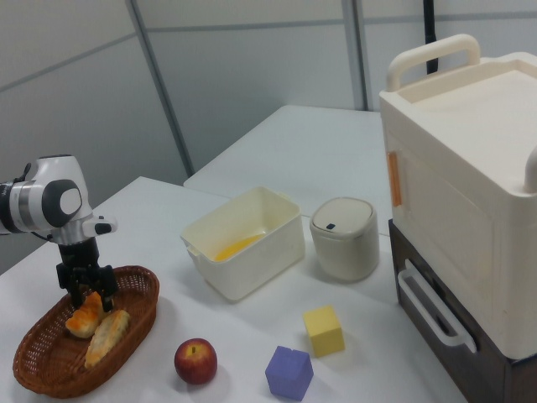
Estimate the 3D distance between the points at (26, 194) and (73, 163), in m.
0.125
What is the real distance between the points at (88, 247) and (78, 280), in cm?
9.3
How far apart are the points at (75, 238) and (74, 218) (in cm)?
4.3
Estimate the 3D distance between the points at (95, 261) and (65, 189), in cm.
19.5
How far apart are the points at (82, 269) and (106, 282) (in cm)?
6.7
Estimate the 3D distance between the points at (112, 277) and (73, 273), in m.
0.089
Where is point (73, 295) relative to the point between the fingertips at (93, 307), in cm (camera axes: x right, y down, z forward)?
-4.6, -2.6, 0.3
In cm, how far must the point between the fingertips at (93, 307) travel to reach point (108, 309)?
5.5
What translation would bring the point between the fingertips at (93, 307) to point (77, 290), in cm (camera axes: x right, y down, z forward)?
-4.1, -3.5, 1.3
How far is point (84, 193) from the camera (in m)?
1.055
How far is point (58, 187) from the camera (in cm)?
95.8
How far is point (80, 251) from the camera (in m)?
1.066
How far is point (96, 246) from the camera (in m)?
1.099
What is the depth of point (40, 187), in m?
0.943
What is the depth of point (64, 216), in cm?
95.8
